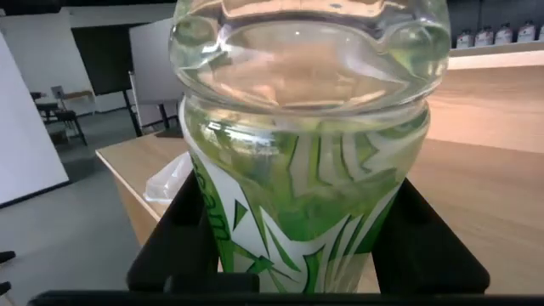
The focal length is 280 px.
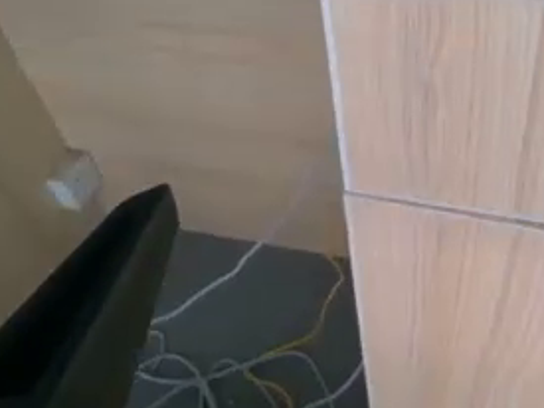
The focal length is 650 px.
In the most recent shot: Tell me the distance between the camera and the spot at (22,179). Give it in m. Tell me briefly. The depth is 1.317 m.
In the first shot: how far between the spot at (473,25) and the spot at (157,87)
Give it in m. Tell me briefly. It comes to 1.905 m.
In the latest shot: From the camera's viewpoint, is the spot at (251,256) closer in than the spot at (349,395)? Nope.
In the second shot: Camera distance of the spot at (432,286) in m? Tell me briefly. 0.367 m, roughly.
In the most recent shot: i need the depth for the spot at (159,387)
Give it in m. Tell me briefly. 1.269 m or so.
